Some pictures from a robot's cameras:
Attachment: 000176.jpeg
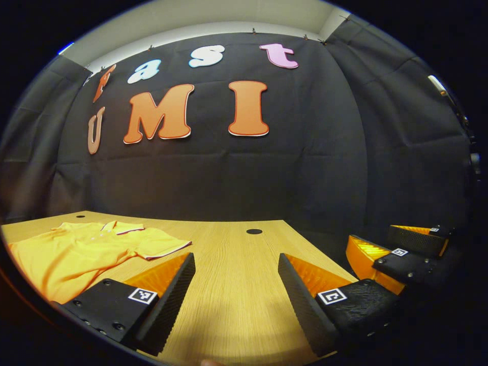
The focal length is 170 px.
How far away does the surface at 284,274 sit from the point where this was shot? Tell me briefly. Somewhere near 122 mm.
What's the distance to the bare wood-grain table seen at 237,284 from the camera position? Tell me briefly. Roughly 237 mm from the viewpoint.
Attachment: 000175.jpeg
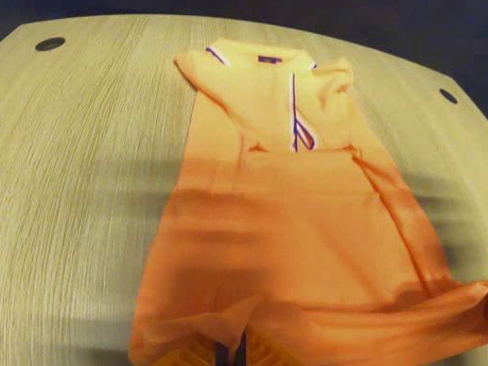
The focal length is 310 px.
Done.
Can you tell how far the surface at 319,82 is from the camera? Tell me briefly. About 425 mm from the camera.
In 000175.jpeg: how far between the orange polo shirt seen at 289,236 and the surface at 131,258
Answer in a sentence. That's roughly 137 mm.
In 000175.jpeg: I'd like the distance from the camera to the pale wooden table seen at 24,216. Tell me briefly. Somewhere near 225 mm.
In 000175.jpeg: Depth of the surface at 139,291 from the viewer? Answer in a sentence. I'd estimate 209 mm.
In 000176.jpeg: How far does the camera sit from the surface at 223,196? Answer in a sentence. I'd say 662 mm.
